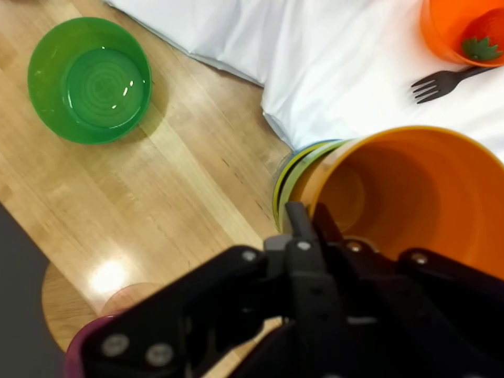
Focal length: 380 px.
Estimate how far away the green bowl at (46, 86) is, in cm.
37.4
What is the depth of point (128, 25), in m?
0.410
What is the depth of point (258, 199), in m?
0.424
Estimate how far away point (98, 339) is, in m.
0.084
